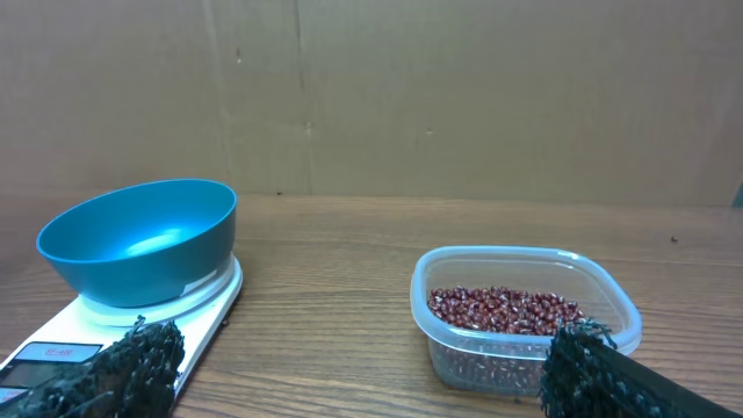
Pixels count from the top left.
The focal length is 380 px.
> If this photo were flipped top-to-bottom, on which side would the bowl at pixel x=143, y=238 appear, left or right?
left
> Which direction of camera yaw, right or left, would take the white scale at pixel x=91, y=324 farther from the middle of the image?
right
